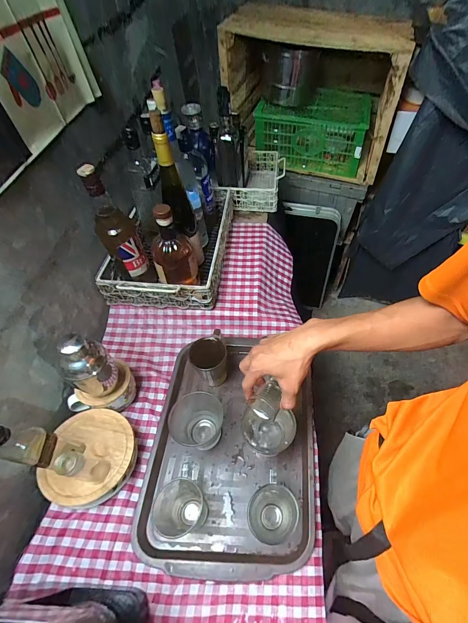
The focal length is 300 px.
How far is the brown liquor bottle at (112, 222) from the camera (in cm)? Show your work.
Endpoints: (83, 163), (146, 282)
True size: about 28.1 cm
Size in the image = sqrt((146 - 83)^2 + (282 - 163)^2) = 135 px
Distance = focal length * true size / size in the image = 300 * 28.1 / 135 = 62.4 cm
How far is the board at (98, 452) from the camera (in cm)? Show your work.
Endpoints: (36, 468), (134, 468)
True size: about 17.1 cm
Size in the image = 134 - 36 = 98 px
Distance = focal length * true size / size in the image = 300 * 17.1 / 98 = 52.3 cm
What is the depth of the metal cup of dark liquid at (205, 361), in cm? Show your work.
Endpoints: (215, 328), (215, 386)
True size: about 12.1 cm
Size in the image = 386 - 328 = 58 px
Distance = focal length * true size / size in the image = 300 * 12.1 / 58 = 62.6 cm
